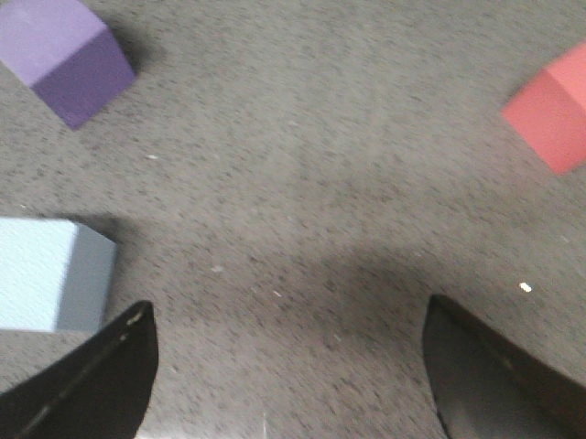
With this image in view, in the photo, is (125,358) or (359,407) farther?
(359,407)

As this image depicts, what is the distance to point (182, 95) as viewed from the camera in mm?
334

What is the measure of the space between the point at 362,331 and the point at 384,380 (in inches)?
1.23

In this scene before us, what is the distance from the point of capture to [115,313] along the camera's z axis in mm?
289

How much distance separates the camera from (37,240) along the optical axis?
0.24 meters

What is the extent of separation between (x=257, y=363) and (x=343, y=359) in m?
0.05

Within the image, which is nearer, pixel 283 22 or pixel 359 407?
pixel 359 407

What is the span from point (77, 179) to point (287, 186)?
146mm

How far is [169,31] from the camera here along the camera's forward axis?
350 millimetres

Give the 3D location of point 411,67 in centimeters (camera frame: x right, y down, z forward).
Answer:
(9.2, -10.8, 34.5)

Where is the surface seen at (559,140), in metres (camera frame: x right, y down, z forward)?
(0.179, -0.045, 0.302)

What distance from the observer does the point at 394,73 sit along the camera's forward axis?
0.34 m

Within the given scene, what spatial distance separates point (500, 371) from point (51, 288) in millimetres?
217

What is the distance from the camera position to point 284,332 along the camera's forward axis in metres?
0.29

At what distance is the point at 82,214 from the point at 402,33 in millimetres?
271

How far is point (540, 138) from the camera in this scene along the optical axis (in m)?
0.32

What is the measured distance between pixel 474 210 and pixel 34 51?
0.985 feet

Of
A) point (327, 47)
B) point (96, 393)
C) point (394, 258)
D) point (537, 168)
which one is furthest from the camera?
point (327, 47)

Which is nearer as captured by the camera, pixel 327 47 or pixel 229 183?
pixel 229 183

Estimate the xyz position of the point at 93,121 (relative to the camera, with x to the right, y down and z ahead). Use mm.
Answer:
(-141, -63, 327)

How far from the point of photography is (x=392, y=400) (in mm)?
278

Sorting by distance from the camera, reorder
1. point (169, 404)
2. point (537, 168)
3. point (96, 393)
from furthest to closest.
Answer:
point (537, 168) > point (169, 404) > point (96, 393)

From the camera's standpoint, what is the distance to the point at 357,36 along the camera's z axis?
35.2 centimetres
